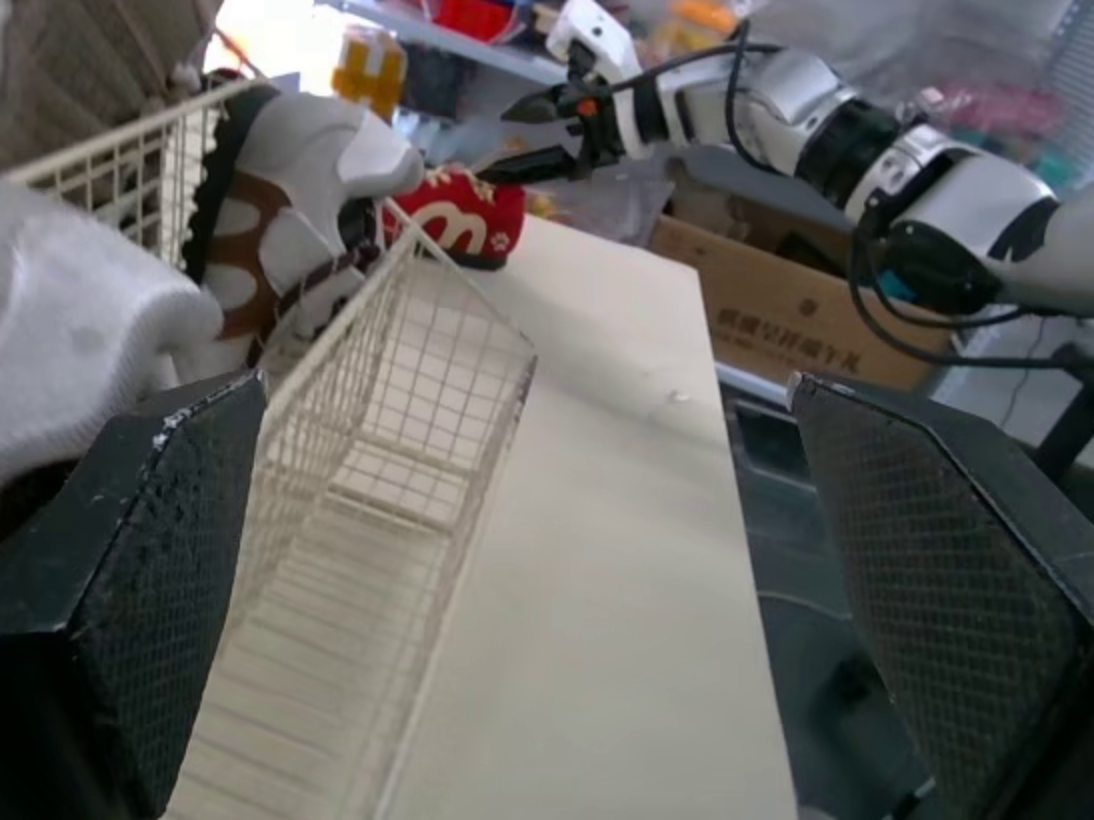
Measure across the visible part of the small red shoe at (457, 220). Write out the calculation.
True size ≈ 6.5 cm
Endpoints: (446, 253), (473, 174)
Size in the image = √((473 - 446)² + (253 - 174)²) = 83 px
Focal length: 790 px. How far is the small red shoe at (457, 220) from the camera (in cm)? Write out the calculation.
Depth = focal length × true size / size in the image = 790 × 6.5 / 83 = 61.9 cm
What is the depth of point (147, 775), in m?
0.066
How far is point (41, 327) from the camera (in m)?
0.108
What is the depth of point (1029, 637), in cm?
6.2
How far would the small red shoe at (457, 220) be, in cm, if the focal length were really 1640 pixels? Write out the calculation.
Depth = focal length × true size / size in the image = 1640 × 6.5 / 83 = 128.4 cm
